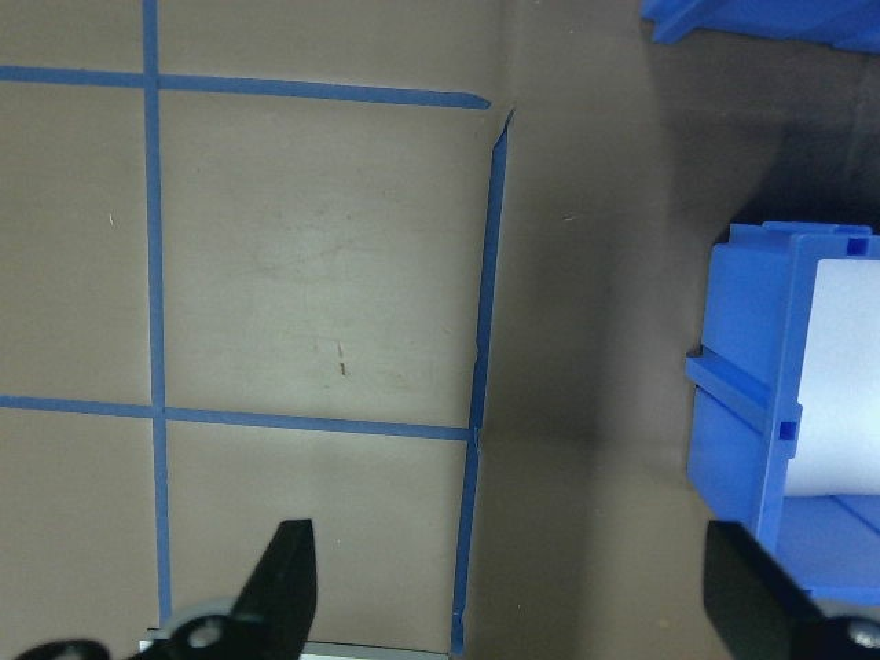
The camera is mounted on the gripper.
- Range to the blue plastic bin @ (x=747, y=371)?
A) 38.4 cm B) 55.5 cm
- A) 38.4 cm
